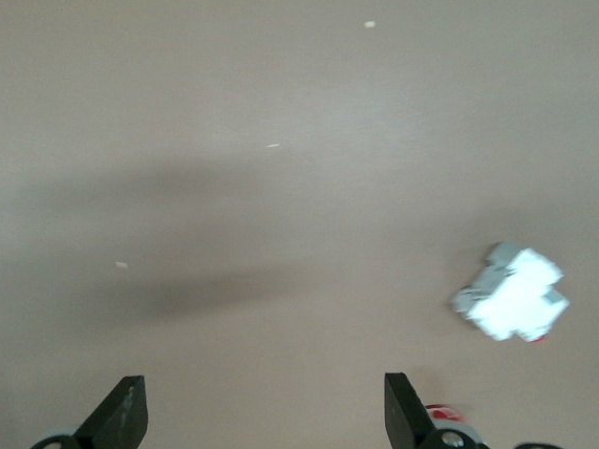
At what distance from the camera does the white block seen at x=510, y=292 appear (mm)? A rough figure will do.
349 mm
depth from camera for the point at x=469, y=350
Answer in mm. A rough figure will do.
392 mm
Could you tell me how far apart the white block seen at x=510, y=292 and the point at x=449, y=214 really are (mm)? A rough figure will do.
84 mm
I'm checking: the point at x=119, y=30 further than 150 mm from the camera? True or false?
true
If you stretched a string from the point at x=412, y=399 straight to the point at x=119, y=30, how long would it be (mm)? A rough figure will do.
339 mm
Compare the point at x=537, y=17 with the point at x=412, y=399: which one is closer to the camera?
the point at x=412, y=399
